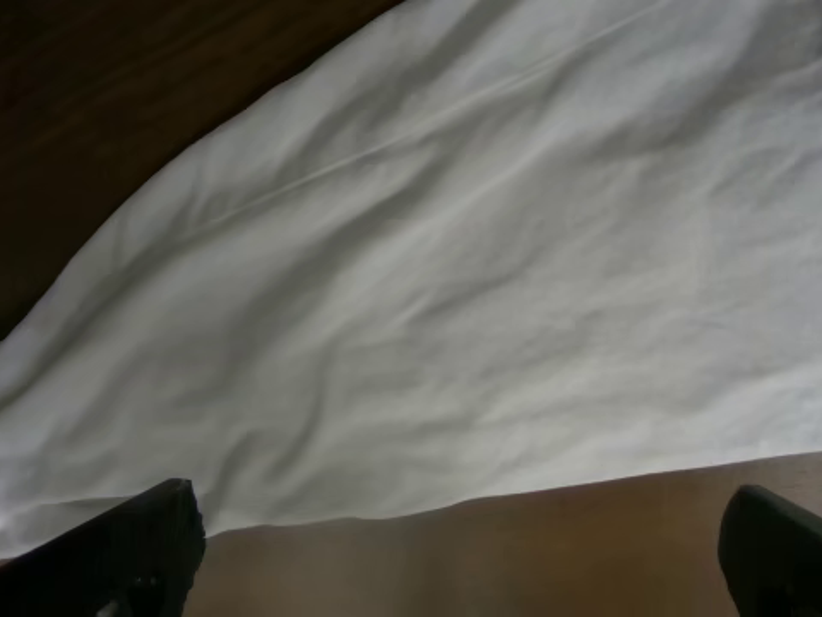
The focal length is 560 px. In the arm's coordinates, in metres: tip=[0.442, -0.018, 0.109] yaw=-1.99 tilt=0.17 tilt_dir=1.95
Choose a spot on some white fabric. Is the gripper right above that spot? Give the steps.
White fabric: at (547, 257)
Going straight down, the gripper lands at: (501, 236)
Error right in the image ≈ 0.015 m
Error up in the image ≈ -0.007 m
Image right, in the arm's axes = (cos(yaw), sin(yaw)) = (cos(-1.99), sin(-1.99)) = (-0.407, -0.913)
Image up, in the arm's axes = (-sin(yaw), cos(yaw)) = (0.913, -0.407)
Move = error right * image right + error up * image up = 0.015 * (-0.407, -0.913) + (-0.007) * (0.913, -0.407) = (-0.012, -0.011) m
New position = tip + move = (0.442, -0.018) + (-0.012, -0.011) = (0.430, -0.029) m
Length of the move = sqrt((-0.012)^2 + (-0.011)^2) = 0.016 m
Lined up (within 0.02 m)? 0.016 < 0.02, so yes
